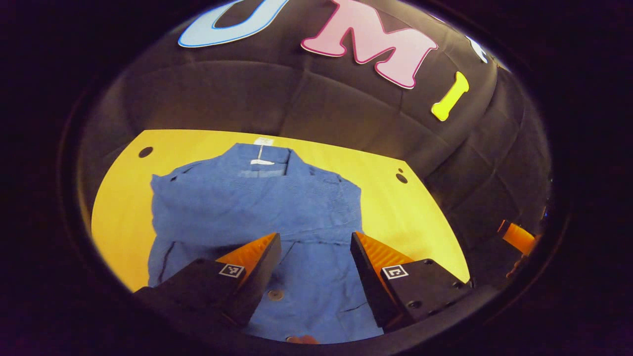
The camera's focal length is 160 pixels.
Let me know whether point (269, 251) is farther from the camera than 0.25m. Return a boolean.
False
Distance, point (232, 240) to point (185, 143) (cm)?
38.1cm.
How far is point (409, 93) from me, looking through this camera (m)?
0.368m.
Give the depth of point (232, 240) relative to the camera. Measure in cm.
18.9cm.
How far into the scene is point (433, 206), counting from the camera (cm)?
45.7cm.
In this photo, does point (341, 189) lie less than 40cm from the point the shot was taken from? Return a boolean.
True
